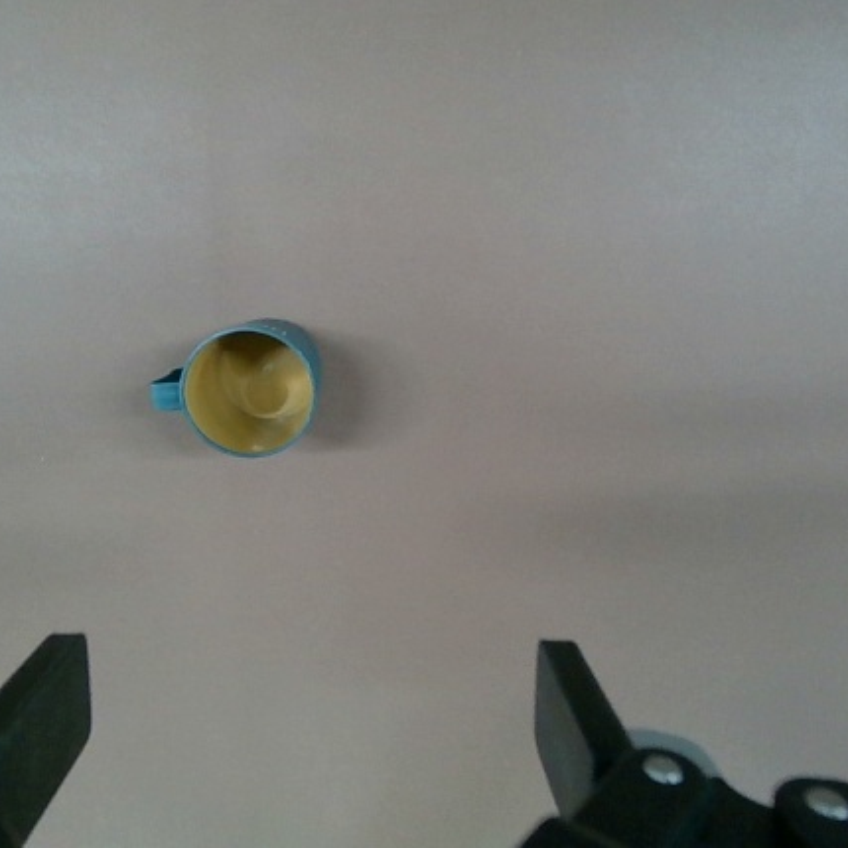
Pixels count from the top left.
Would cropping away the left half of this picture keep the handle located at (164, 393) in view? no
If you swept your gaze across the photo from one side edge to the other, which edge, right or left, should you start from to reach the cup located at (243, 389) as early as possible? left
